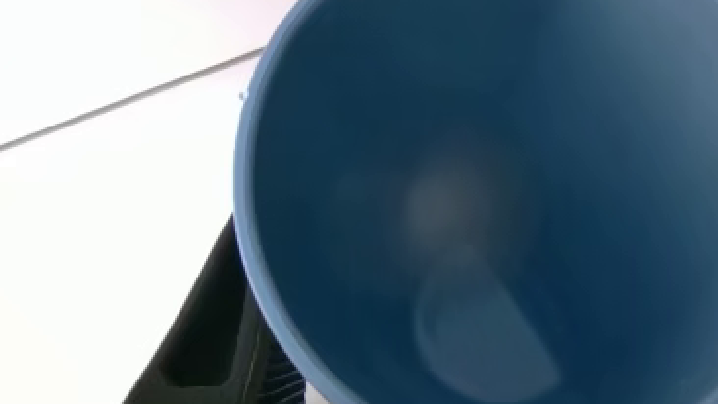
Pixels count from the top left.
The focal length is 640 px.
What depth would a depth sensor at the camera report for the spot at pixel 695,99?
0.088 metres
Are the camera and the spot at pixel 212,161 separated by more than 0.6 metres? Write 1 for yes and 0 for no.
0
Give the depth of the spot at pixel 32,79 relative to the camera.
0.398 metres
Estimate how far the light blue cup at 514,183 lies from the spot at pixel 20,48 in the physical scene.
0.350 metres
Along the viewing direction, how far away is the light blue cup at 514,183?
0.128 metres
What's the distance to the spot at pixel 122,153 from the camera position?
0.437 metres
